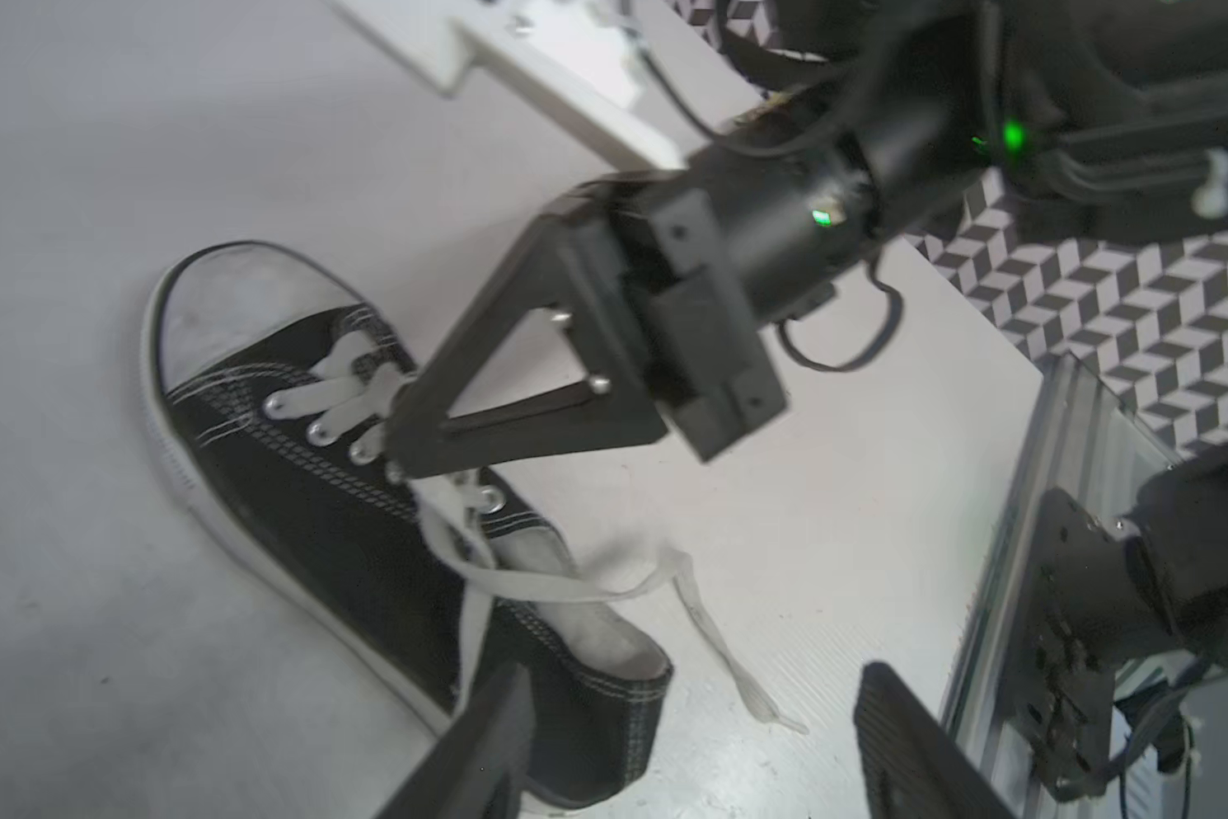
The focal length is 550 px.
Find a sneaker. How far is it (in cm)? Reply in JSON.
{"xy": [288, 496], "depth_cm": 20.4}
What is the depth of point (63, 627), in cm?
18.1
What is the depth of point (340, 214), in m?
0.302
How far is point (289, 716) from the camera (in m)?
0.193
